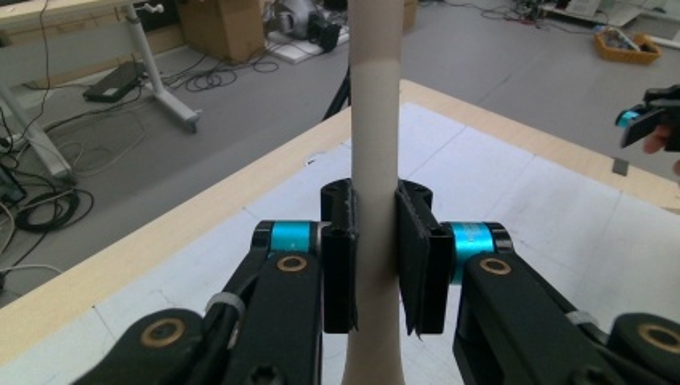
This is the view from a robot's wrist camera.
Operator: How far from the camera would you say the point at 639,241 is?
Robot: About 17.5 inches.
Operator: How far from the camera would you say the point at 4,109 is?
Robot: About 65.9 inches.
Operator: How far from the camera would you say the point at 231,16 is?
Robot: About 82.8 inches.
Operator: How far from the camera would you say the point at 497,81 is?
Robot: About 83.9 inches.
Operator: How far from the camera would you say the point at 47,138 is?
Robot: About 60.8 inches.
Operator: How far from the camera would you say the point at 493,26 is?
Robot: About 111.3 inches.
